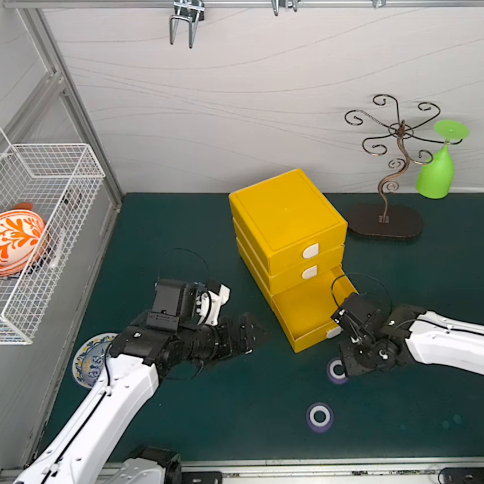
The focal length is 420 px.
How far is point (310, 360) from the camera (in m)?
0.923
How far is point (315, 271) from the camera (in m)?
0.936
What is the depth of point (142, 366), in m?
0.539
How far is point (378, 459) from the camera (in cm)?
79.8
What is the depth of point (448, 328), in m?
0.574
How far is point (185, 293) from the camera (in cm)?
65.5
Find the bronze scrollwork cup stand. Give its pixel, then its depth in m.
(384, 220), 1.161 m
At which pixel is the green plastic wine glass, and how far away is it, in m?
(434, 175), 0.962 m
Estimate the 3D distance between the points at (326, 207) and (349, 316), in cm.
28.9
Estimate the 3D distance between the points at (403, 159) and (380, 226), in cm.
22.7
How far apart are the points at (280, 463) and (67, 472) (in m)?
0.471
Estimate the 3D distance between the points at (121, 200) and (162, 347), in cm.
80.5
